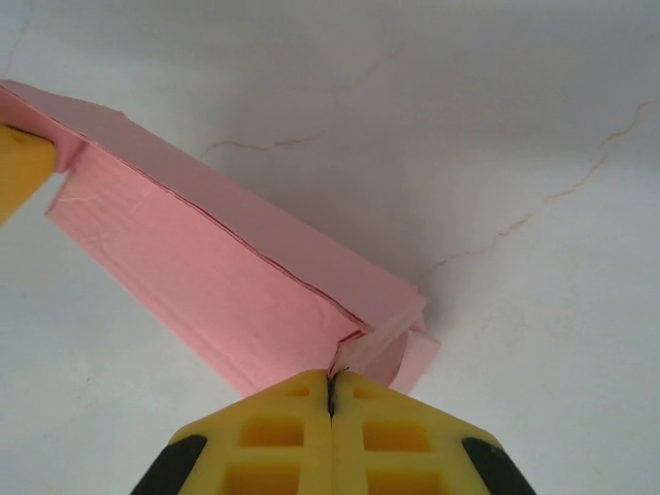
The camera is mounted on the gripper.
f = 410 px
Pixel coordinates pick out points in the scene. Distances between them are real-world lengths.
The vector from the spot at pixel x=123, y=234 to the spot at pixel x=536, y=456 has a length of 21 cm.
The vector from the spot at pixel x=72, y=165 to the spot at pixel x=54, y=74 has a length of 22 cm.
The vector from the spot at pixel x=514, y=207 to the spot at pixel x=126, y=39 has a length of 28 cm.
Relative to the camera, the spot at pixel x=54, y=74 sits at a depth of 31 cm.
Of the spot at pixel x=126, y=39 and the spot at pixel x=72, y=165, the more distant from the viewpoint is the spot at pixel x=126, y=39.
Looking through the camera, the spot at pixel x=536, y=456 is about 20 cm away.
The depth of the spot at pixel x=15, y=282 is 32 cm.
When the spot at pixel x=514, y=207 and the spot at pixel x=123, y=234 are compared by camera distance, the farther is the spot at pixel x=514, y=207.
